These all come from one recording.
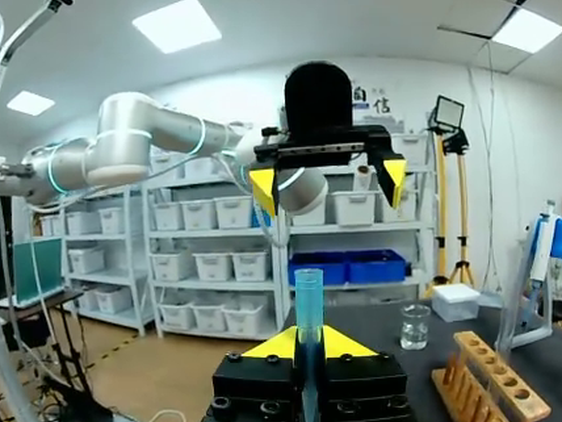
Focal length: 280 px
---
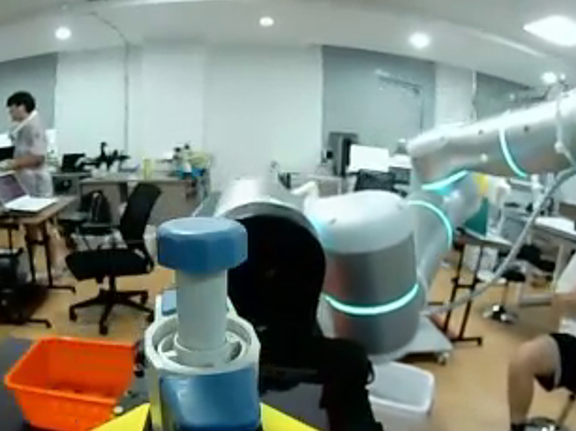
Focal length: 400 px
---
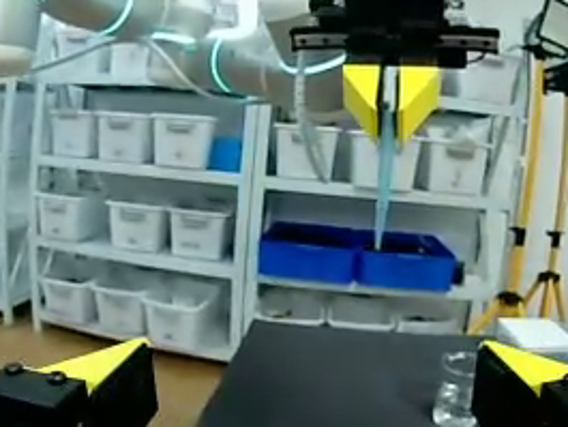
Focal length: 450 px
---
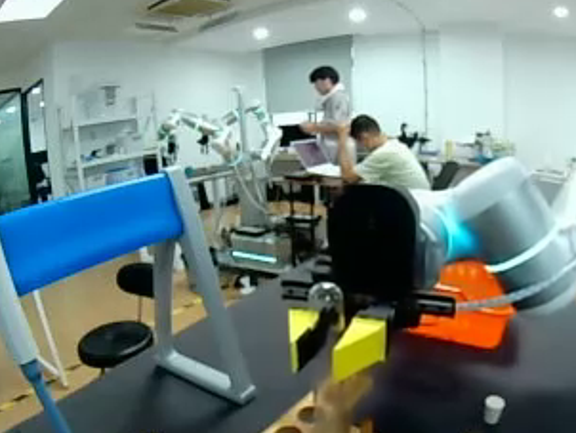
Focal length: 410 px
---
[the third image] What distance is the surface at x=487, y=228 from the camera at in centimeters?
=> The distance between the lens and the surface at x=487, y=228 is 226 centimeters.
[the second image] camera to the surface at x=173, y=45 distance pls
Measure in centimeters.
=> By my estimate, the surface at x=173, y=45 is 467 centimeters from the camera.
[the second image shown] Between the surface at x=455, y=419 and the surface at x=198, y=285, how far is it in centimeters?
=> Taking depth into account, the surface at x=198, y=285 and the surface at x=455, y=419 are 206 centimeters apart.
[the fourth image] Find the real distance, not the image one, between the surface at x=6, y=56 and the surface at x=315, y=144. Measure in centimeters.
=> A straight line from the surface at x=6, y=56 to the surface at x=315, y=144 would be 415 centimeters long.
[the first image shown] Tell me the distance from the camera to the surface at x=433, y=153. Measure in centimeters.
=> Measured from the camera, the surface at x=433, y=153 is 181 centimeters away.
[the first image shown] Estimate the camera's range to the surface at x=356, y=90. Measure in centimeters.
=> The camera is separated from the surface at x=356, y=90 by 244 centimeters.
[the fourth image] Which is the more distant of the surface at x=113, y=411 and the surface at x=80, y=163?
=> From the camera's viewpoint, the farther of the surface at x=113, y=411 and the surface at x=80, y=163 is the surface at x=80, y=163.
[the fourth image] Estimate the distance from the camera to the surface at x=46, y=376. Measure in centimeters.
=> The estimated depth of the surface at x=46, y=376 from the camera is 177 centimeters.
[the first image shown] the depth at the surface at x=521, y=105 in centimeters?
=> The camera depth at the surface at x=521, y=105 is 209 centimeters.
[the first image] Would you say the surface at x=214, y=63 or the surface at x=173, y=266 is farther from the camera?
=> Looking at the surface at x=214, y=63 and the surface at x=173, y=266, the one further back is the surface at x=214, y=63.
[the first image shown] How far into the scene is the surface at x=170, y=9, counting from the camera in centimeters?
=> By my estimate, the surface at x=170, y=9 is 157 centimeters from the camera.
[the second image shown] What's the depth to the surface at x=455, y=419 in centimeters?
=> The camera sees the surface at x=455, y=419 at a depth of 168 centimeters.
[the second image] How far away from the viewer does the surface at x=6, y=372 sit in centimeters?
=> The surface at x=6, y=372 appears at a camera distance of 55 centimeters.
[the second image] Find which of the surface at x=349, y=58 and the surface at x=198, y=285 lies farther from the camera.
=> Looking at the surface at x=349, y=58 and the surface at x=198, y=285, the one further back is the surface at x=349, y=58.
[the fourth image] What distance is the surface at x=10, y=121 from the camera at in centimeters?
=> The camera's distance to the surface at x=10, y=121 comes out to 475 centimeters.
